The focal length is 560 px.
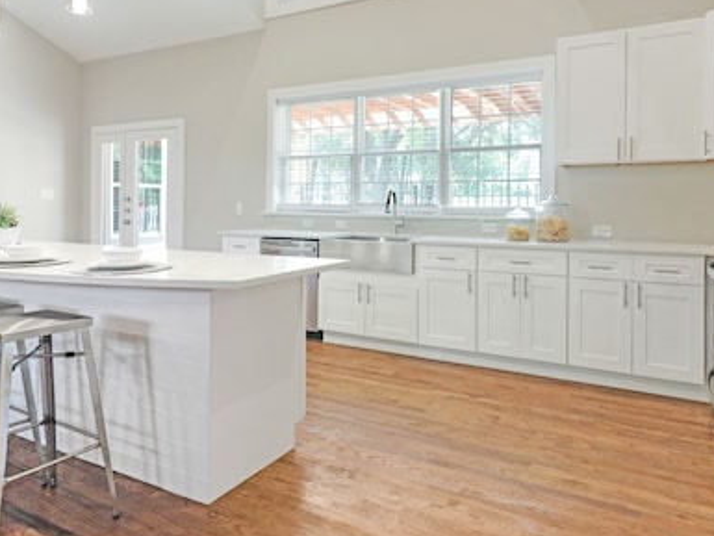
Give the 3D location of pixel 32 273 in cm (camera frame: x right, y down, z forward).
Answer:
(-125, 1, 223)

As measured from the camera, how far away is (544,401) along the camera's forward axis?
10.8 ft

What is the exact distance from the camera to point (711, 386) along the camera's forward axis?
9.30 ft

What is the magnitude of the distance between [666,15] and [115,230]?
620 cm

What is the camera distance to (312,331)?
4779 mm

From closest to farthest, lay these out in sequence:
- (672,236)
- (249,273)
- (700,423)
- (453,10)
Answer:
(249,273) → (700,423) → (672,236) → (453,10)

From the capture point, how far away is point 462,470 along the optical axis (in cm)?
245

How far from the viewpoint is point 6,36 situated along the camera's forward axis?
250 inches

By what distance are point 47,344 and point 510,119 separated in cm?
356

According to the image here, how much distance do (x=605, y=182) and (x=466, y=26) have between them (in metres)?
1.69

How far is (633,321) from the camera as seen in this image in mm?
3372

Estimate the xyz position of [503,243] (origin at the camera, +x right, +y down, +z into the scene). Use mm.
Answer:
(1011, -173, 3792)

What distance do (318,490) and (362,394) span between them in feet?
3.82

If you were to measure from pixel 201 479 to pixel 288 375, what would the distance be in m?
0.55

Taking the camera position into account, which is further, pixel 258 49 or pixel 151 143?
pixel 151 143

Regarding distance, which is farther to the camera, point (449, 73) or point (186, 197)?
point (186, 197)

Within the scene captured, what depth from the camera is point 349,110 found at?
513 cm

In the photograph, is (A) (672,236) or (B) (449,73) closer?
(A) (672,236)

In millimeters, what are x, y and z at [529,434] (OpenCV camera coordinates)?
(863, 822, 2818)

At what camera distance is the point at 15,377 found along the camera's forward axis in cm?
276

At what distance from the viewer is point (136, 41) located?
20.7 feet

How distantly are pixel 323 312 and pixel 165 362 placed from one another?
8.10ft

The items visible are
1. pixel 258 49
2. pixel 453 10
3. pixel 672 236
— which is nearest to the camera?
pixel 672 236
